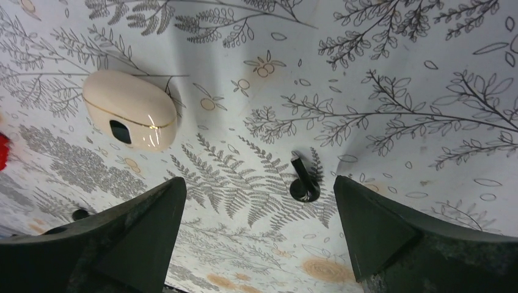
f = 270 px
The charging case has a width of 5.2 centimetres.
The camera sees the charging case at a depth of 13.7 centimetres.
